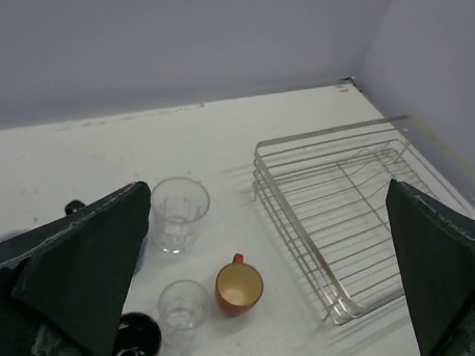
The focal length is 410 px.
farther object (the cup @ (240,285) | the dish rack)	The dish rack.
required jaw opening for the cup @ (240,285)	7cm.
